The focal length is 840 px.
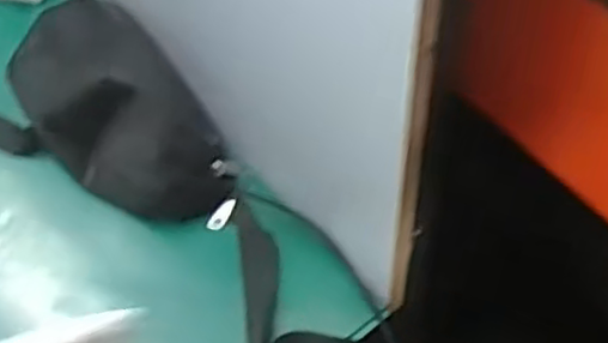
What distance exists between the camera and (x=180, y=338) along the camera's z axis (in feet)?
2.265

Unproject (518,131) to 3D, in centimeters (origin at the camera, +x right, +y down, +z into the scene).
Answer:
(14.9, -2.8, 57.6)

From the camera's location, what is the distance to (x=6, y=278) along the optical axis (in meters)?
0.748

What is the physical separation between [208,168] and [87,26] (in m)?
0.199

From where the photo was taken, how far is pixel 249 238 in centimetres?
73.5

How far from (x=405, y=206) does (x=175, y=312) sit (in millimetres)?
243

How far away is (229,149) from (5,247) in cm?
21.9

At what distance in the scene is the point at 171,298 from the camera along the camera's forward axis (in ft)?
2.383

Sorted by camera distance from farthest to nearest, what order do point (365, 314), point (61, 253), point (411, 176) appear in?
1. point (61, 253)
2. point (365, 314)
3. point (411, 176)

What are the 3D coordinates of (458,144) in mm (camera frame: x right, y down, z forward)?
(235, -41, 1263)

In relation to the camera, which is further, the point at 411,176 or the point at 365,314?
the point at 365,314

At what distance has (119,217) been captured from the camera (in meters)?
0.772

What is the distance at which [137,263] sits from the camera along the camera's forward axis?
29.37 inches

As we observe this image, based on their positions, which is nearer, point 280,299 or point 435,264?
point 280,299

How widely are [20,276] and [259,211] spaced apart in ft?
0.715

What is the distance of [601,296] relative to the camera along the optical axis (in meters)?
1.237

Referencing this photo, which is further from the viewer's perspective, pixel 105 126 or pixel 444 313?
pixel 444 313

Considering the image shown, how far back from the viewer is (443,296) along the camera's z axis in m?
1.300

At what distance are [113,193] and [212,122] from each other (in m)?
0.112

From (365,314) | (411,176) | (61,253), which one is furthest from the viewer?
(61,253)

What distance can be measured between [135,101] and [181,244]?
0.434 feet

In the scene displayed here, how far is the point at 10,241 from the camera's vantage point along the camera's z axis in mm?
765

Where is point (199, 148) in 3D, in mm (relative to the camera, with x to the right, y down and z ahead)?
(-94, -21, 762)
